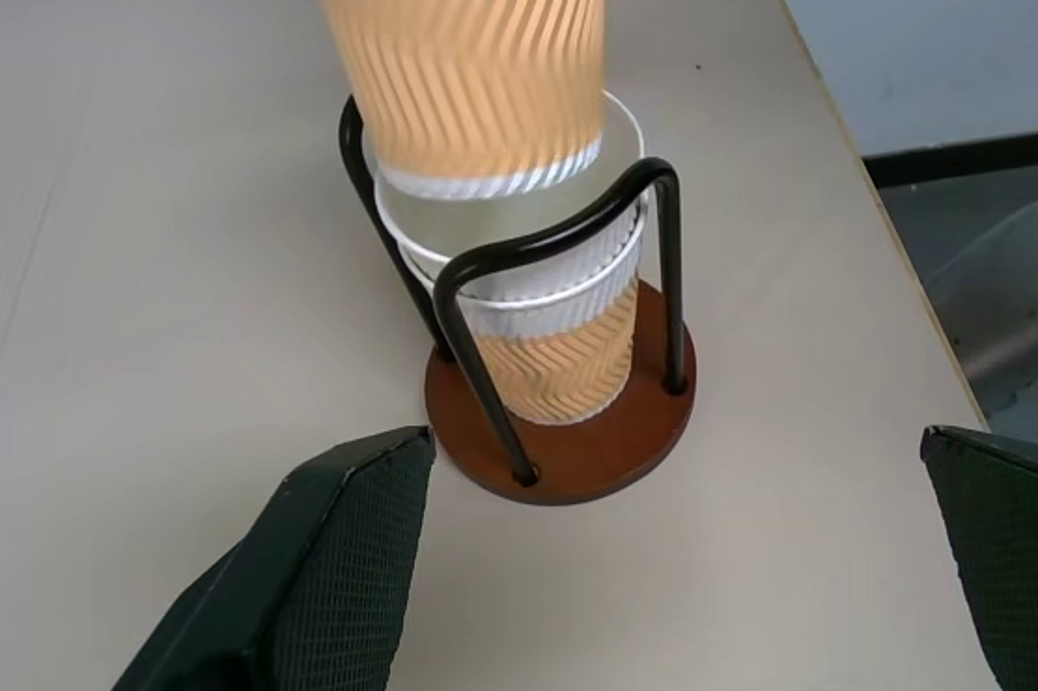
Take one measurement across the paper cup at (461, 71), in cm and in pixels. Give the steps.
Actual size ≈ 5.5 cm
Endpoints: (348, 71), (602, 71)
Size in pixels = 602 - 348 = 254 px
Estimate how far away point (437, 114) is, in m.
0.154
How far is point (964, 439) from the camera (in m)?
0.094
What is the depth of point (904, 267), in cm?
31.0
